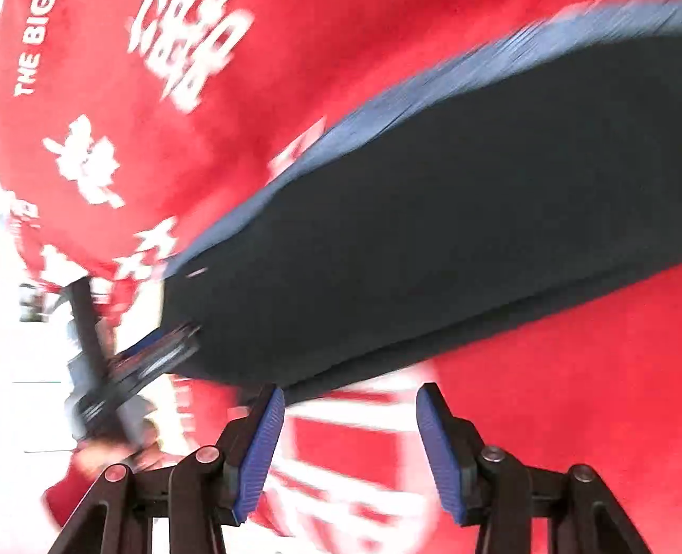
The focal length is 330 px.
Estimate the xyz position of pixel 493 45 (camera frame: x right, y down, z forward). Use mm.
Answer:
(104, -168, 169)

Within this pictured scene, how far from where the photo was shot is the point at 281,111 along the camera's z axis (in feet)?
1.219

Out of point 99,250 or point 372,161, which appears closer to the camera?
point 372,161

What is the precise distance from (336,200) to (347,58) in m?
0.176

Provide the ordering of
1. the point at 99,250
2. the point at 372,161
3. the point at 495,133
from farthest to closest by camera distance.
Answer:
the point at 99,250 > the point at 372,161 > the point at 495,133

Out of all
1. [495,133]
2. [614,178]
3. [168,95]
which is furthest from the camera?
[168,95]

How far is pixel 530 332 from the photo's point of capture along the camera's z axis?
143 millimetres

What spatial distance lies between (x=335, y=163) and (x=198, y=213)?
386mm

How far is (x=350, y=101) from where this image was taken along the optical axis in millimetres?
308

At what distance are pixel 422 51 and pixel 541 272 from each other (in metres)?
0.231

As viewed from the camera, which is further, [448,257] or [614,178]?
[448,257]

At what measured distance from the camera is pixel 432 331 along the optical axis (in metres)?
0.185

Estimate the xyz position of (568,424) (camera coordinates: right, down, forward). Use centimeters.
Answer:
(11.0, 6.8, 11.7)

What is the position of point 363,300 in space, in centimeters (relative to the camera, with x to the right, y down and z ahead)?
(1.5, 1.6, 22.8)

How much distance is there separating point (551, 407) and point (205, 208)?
0.569 meters

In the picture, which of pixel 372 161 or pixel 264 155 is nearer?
pixel 372 161

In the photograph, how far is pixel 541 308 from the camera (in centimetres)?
14.3

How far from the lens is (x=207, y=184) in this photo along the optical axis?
20.09 inches

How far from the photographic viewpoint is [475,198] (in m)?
0.180

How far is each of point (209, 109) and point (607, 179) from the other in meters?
0.415

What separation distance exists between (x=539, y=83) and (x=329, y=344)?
240 mm

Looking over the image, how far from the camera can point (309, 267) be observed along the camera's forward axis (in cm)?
27.2

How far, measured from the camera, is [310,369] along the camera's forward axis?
0.249m
